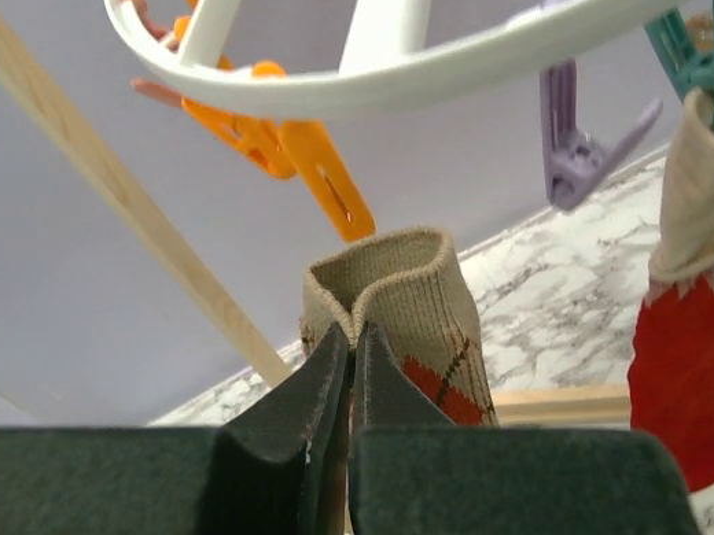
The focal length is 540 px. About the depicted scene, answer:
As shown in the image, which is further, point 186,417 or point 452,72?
point 186,417

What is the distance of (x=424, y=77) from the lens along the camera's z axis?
0.472 feet

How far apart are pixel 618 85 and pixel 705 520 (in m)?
0.475

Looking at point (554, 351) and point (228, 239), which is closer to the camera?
point (554, 351)

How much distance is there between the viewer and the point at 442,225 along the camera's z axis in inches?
26.32

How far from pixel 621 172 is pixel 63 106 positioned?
0.616 m

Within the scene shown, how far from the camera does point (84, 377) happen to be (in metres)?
0.668

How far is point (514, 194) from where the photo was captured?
2.203 feet

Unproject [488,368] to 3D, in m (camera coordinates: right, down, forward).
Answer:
(0.136, 0.105, 0.552)

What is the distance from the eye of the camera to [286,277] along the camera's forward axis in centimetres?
65.7

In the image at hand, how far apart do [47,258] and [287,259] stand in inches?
9.83

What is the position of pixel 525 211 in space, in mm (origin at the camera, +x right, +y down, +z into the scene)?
(217, -72, 686)

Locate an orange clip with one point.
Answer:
(323, 179)

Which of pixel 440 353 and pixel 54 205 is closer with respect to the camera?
pixel 440 353

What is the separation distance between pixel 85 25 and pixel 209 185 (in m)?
0.174

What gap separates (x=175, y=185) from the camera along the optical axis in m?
0.544

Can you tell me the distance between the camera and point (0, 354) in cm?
62.1

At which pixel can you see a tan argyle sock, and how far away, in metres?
[413,295], 0.146 metres

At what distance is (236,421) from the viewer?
3.23 inches
